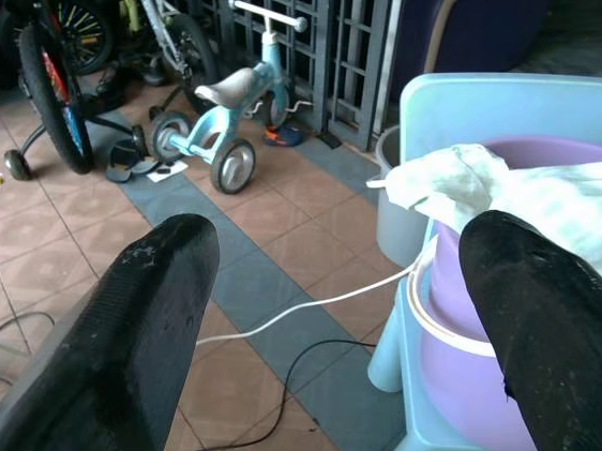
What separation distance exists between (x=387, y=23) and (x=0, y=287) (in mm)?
1261

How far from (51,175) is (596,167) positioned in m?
1.474

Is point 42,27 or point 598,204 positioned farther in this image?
point 42,27

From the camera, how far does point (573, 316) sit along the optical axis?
63mm

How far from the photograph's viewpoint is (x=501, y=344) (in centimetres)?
8.4

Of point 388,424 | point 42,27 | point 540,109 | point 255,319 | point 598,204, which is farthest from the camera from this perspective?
point 42,27

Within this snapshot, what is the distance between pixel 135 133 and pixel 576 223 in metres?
1.340

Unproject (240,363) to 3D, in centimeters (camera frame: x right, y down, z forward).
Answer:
(-13.3, 30.4, 96.2)

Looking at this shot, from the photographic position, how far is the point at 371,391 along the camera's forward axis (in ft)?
3.012

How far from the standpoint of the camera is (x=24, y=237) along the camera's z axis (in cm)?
121.0

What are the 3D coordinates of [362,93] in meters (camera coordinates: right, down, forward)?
(0.212, -0.454, 1.470)

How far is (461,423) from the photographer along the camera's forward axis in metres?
0.543

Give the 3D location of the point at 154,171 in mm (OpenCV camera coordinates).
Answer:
(-477, -175, 1423)

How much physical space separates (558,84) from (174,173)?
3.780 feet

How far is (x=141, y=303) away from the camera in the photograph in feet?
0.213

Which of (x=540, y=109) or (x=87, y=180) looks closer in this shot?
(x=540, y=109)

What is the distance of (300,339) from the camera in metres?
1.001

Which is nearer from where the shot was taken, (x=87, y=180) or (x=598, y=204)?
(x=598, y=204)

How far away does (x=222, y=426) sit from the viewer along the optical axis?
0.872 metres

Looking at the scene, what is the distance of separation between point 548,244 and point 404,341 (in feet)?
2.183

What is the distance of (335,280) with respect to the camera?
1116 mm

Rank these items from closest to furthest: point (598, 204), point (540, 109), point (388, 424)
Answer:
point (598, 204) → point (540, 109) → point (388, 424)

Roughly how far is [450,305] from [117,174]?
1.224 meters
